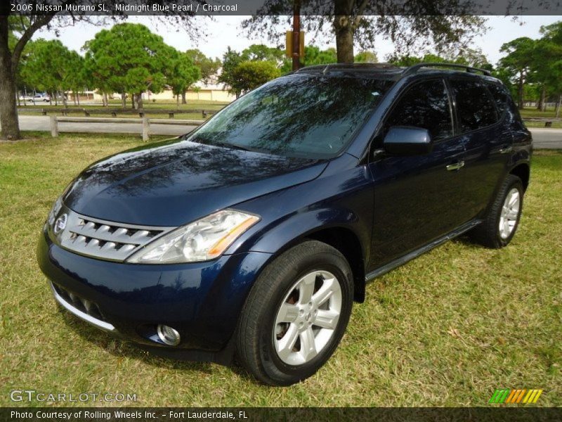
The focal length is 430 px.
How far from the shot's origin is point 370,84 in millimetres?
3088

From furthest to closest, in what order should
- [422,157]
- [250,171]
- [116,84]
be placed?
[116,84], [422,157], [250,171]

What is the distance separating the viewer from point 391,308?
3.24 meters

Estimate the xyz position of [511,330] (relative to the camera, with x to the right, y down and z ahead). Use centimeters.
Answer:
(161, 83, 300)

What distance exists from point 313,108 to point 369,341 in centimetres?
164

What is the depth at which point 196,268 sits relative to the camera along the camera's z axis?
196 cm

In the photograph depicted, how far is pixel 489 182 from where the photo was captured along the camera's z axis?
3916 mm

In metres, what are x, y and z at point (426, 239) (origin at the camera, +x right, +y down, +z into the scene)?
(1.13, 0.22, 3.34)

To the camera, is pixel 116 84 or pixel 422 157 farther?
pixel 116 84

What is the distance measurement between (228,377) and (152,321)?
70cm

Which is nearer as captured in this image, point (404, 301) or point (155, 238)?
point (155, 238)

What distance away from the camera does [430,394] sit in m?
2.37

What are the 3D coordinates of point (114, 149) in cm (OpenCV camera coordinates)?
(-435, -161, 1119)

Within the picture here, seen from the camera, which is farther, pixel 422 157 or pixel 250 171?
pixel 422 157

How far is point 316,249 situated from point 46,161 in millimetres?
8690

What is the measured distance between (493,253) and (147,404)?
359cm

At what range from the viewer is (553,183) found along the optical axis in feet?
25.7

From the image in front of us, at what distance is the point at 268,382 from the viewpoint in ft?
7.47

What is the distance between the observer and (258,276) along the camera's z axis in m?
2.06

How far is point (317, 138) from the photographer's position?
278cm

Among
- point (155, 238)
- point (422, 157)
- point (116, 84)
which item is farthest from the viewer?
point (116, 84)

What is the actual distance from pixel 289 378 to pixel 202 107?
50887 mm

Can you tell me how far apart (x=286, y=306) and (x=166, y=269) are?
662 millimetres
